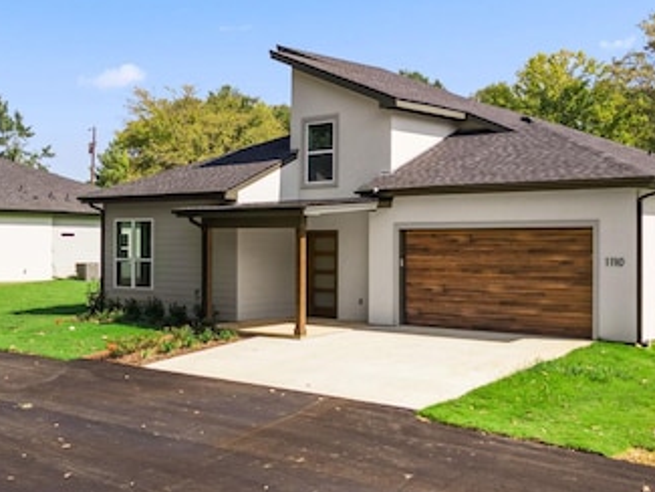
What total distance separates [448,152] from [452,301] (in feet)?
13.0

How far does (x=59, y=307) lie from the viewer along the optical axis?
20.9m

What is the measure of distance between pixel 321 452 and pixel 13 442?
3392mm

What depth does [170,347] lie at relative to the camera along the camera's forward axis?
14.1 meters

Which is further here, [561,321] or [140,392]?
[561,321]

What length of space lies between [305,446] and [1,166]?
32.2 m

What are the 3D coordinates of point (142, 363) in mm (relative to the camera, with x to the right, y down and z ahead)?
(-3295, 2092, 12833)

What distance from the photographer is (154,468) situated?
23.5 ft

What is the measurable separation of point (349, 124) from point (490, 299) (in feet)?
17.7

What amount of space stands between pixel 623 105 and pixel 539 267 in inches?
1127

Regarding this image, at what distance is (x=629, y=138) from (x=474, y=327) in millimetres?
28779

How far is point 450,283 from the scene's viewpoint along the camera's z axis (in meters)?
16.2

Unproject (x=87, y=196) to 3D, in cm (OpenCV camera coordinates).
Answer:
(-662, -136, 1977)

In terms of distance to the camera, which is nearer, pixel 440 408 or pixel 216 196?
pixel 440 408

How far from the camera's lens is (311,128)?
60.9 ft

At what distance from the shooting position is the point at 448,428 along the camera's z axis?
9.04 metres

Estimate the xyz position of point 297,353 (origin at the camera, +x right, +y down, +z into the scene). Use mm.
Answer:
(-577, 1961, 13514)

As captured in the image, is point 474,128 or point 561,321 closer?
point 561,321

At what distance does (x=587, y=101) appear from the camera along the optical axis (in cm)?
4035

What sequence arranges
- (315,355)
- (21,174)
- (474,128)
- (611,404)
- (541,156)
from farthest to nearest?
(21,174) > (474,128) > (541,156) > (315,355) > (611,404)

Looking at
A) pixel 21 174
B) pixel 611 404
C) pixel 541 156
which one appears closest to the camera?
pixel 611 404

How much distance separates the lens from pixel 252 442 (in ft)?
27.0

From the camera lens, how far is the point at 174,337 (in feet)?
48.3
